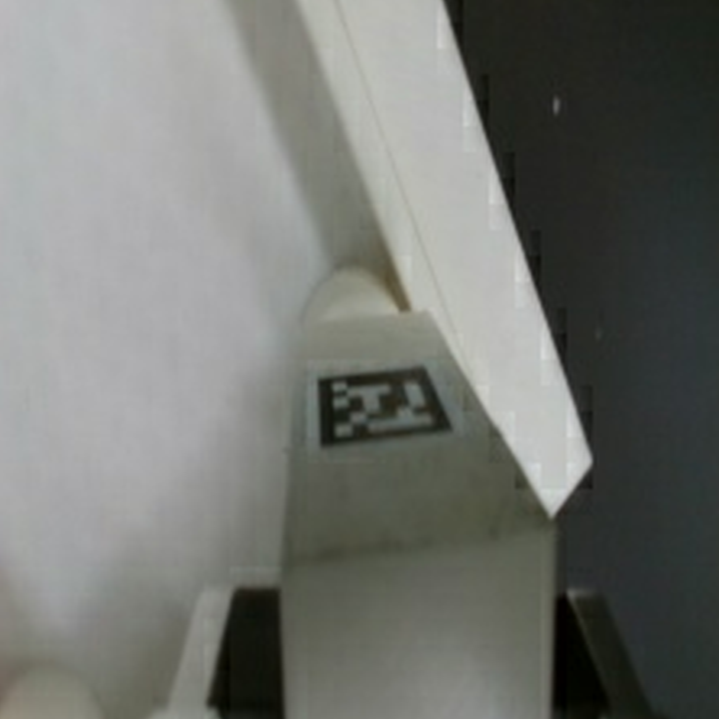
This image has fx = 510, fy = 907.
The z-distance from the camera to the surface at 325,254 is 5.7 in.
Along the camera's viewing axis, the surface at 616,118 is 6.0 in out.
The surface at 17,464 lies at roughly 5.7 in from the camera.
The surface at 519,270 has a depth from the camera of 5.0 in.
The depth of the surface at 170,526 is 6.0 in.
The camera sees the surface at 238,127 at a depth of 5.4 in.
